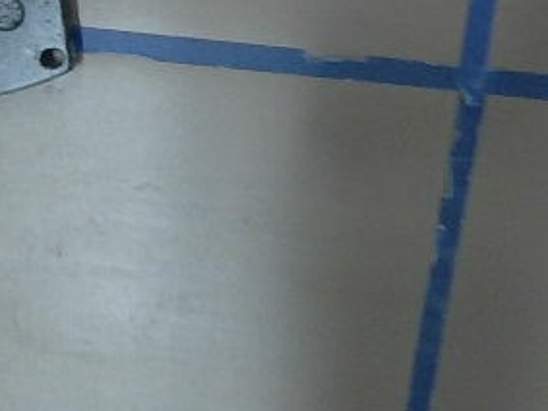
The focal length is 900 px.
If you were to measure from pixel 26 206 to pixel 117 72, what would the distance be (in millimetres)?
66

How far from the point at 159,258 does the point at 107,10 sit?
0.329 ft

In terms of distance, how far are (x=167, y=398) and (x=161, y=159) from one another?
0.335ft

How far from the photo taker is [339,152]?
0.35m

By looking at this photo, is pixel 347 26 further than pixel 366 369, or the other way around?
pixel 366 369

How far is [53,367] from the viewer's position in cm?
37.7

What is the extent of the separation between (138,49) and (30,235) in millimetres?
88

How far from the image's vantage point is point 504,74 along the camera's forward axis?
1.111 ft

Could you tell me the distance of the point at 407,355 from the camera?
0.37m

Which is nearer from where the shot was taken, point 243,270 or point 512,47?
point 512,47

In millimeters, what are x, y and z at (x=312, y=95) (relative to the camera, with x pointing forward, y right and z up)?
(343, 15, 42)

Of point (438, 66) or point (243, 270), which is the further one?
point (243, 270)

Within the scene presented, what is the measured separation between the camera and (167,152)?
35.0 centimetres

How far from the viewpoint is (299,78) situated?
341 mm

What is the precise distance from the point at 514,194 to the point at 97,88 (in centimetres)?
16.6

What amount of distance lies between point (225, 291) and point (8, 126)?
10.8cm

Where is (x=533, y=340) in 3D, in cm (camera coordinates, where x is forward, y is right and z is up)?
(36.7, 10.4, -5.4)

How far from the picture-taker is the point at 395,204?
0.35 metres

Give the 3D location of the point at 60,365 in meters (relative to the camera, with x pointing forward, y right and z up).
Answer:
(0.376, -0.089, -0.067)

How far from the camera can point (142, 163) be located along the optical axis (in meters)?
0.35

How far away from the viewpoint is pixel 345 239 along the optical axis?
1.174 feet
